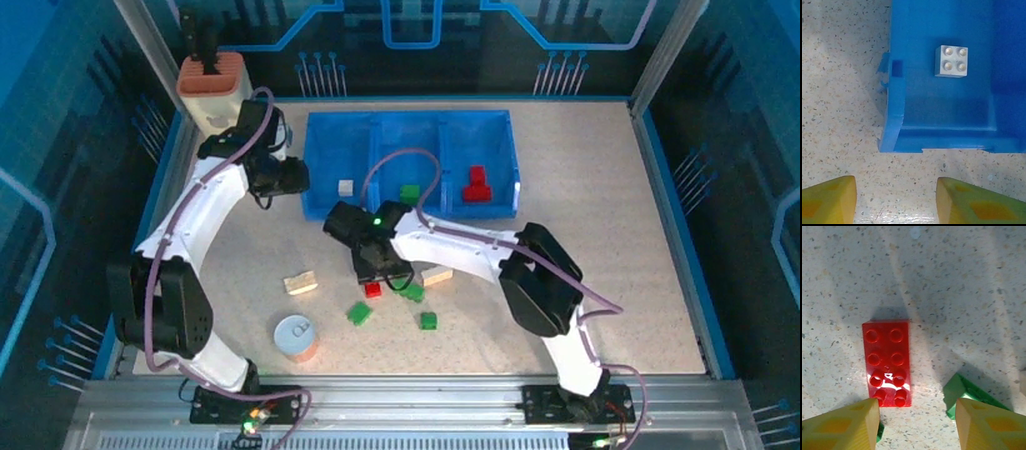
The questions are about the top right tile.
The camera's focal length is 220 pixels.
shallower of the spot at <842, 68> and the spot at <946, 217> = spot at <946, 217>
the white four-stud brick @ <952, 60> camera range (metres) = 0.240
direct distance the spot at <982, 103>–the white four-stud brick @ <952, 60> (metres) = 0.068
the spot at <842, 68> → the spot at <951, 207> length (metres) = 0.203
closer one (the spot at <1016, 33>, the spot at <982, 103>) = spot at <1016, 33>
